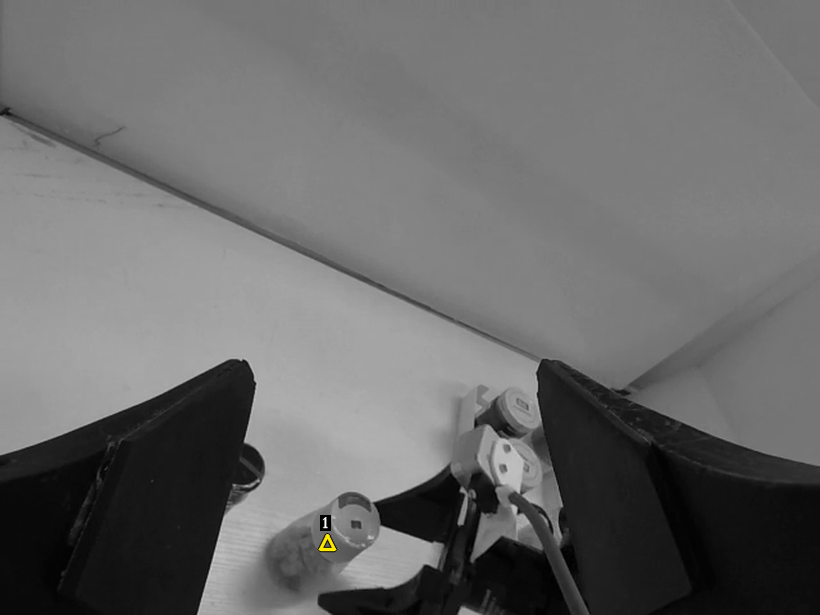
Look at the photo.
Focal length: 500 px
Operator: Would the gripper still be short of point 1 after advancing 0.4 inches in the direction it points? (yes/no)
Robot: Yes.
